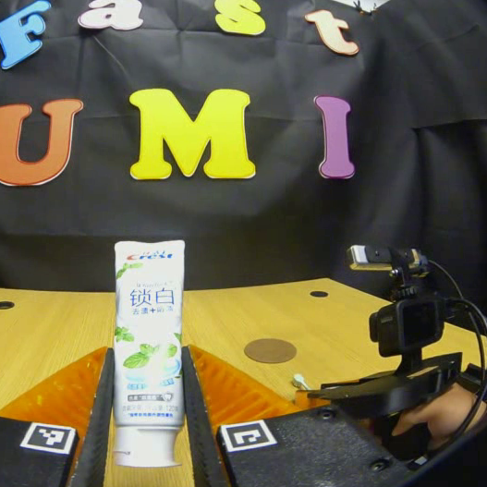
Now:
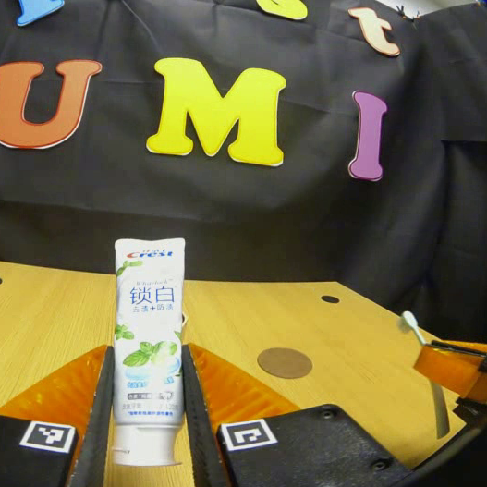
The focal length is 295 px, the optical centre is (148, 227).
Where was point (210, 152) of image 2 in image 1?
[187, 172]
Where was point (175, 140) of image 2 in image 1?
[155, 165]
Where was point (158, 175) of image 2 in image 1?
[143, 198]
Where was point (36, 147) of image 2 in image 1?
[33, 184]
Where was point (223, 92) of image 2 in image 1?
[193, 116]
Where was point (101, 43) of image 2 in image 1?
[79, 81]
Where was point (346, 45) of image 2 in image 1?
[306, 52]
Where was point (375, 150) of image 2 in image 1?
[344, 149]
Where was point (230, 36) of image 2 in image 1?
[195, 61]
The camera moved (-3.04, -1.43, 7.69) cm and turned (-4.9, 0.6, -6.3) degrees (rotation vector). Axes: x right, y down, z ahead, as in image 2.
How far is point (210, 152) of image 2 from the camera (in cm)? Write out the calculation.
Same point in image 1: (187, 172)
Lens distortion: too large to triangulate
Depth by eye ≈ 67.8 cm
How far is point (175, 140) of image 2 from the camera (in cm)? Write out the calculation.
Same point in image 1: (155, 165)
Lens distortion: too large to triangulate
Depth by eye ≈ 67.5 cm
